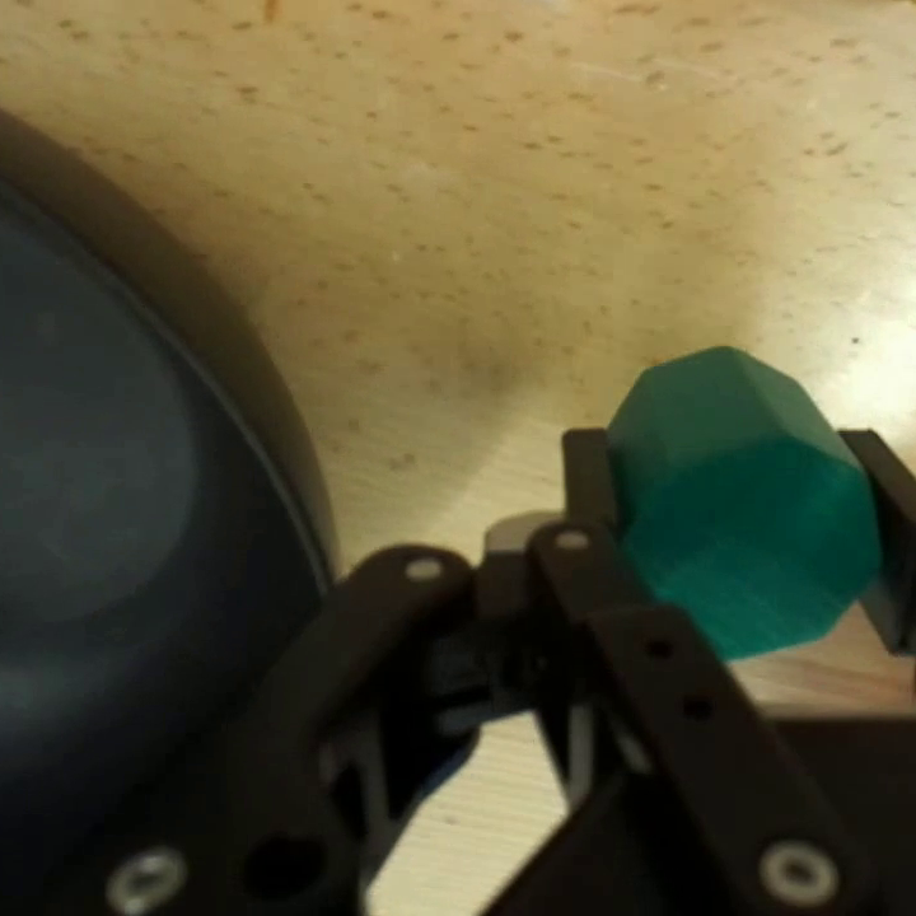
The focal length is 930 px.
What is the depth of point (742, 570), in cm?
13.9
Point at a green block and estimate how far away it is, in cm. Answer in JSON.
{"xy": [744, 546], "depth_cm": 13.8}
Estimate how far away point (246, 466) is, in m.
0.181
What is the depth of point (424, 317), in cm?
17.8
